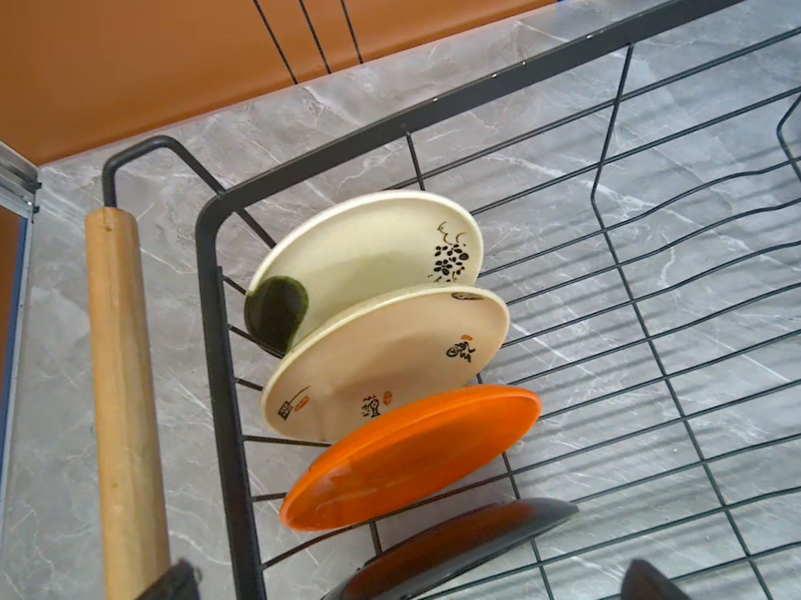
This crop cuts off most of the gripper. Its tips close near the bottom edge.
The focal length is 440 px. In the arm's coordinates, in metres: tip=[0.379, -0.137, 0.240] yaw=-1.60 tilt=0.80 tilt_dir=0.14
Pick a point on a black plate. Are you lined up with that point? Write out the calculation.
Black plate: pixel (475, 536)
Spot straight below the gripper: (441, 547)
Gap right in the image: about 0.013 m
Gap up in the image: about 0.003 m
Image right, in the arm's axes = (cos(yaw), sin(yaw)) = (cos(-1.60), sin(-1.60)) = (-0.029, -1.000)
Image up, in the arm's axes = (-sin(yaw), cos(yaw)) = (1.000, -0.029)
Move = gap right * image right + gap up * image up = 0.013 * (-0.029, -1.000) + 0.003 * (1.000, -0.029) = (0.003, -0.013) m
New position = tip + move = (0.379, -0.137) + (0.003, -0.013) = (0.382, -0.150) m
Distance to move = sqrt(0.003^2 + (-0.013)^2) = 0.013 m
Lined up (within 0.02 m)? 0.013 < 0.02, so yes
